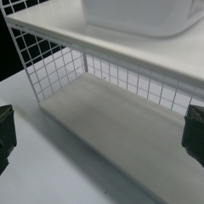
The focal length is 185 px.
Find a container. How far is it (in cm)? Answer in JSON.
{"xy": [149, 14], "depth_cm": 14.9}
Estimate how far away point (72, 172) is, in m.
0.297
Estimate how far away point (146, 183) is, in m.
0.251
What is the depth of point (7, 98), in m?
0.467
